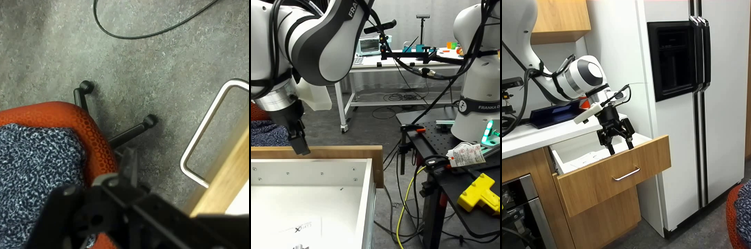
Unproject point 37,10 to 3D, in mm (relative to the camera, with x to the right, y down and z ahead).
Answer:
(-411, -547, 1269)

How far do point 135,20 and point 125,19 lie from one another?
1.84 inches

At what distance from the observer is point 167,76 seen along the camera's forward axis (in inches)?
40.27

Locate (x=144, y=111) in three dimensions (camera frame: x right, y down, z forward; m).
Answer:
(0.088, -0.055, 1.106)

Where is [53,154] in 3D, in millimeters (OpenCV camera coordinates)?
(-171, 74, 648)

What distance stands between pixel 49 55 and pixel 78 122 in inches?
28.91

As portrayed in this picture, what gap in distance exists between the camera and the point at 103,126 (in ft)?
4.012

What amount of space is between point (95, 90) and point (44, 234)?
1138mm

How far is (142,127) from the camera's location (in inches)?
40.92

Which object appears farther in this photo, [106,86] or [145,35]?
[106,86]

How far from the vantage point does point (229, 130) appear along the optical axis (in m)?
0.945

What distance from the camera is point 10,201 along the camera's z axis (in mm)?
637

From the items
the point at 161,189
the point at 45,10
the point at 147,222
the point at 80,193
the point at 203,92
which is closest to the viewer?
the point at 147,222

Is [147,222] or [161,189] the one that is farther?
[161,189]

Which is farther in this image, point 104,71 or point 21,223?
point 104,71

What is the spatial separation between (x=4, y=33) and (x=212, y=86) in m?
1.111

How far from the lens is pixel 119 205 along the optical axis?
102 mm

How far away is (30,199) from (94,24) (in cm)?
80.3

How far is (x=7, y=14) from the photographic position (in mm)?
1362

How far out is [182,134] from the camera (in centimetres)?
104.2

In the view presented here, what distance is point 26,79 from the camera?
54.91 inches

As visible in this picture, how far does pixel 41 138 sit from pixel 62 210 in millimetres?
588

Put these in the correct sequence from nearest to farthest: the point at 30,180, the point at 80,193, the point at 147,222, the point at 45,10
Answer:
the point at 147,222, the point at 80,193, the point at 30,180, the point at 45,10
